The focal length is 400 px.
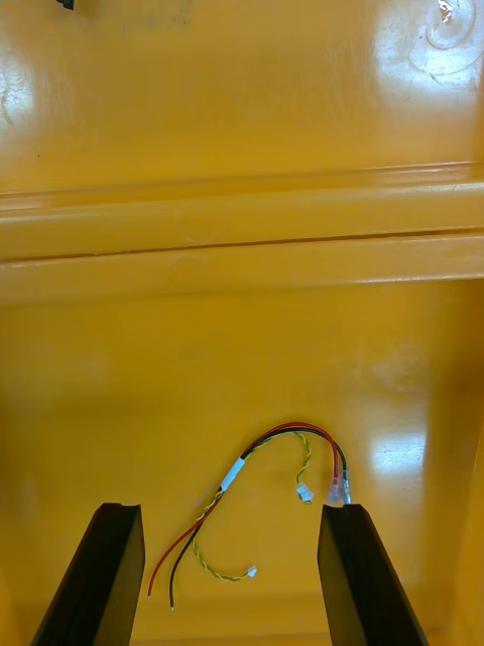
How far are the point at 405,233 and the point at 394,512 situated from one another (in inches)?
7.67

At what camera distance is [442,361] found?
0.698ft

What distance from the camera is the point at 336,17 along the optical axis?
159mm

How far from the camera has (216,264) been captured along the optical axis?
12.8 centimetres

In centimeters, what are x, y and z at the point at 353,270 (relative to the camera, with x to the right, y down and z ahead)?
(3.9, -1.7, 12.9)

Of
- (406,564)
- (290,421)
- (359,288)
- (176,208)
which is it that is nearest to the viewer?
(176,208)

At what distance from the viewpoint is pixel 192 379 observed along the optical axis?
0.702 ft

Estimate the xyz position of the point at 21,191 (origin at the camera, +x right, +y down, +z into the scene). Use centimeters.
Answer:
(-9.7, -6.0, 18.0)

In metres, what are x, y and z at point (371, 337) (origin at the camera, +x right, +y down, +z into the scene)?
(0.072, 0.008, 0.207)

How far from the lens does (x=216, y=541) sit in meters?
0.25

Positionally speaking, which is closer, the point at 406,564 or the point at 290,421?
the point at 290,421

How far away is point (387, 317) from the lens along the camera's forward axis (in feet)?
0.67

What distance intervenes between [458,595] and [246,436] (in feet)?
0.64

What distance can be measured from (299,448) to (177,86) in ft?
0.64

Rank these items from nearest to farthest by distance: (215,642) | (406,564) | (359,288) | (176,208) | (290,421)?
(176,208) → (359,288) → (290,421) → (406,564) → (215,642)

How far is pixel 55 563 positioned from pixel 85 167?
0.25 metres

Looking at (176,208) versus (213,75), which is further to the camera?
(213,75)

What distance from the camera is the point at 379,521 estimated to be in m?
0.25

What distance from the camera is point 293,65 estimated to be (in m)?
0.17

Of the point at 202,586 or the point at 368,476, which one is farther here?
the point at 202,586

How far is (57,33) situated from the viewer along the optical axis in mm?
160

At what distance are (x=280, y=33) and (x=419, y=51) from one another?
0.06 meters

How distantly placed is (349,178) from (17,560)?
0.993 ft
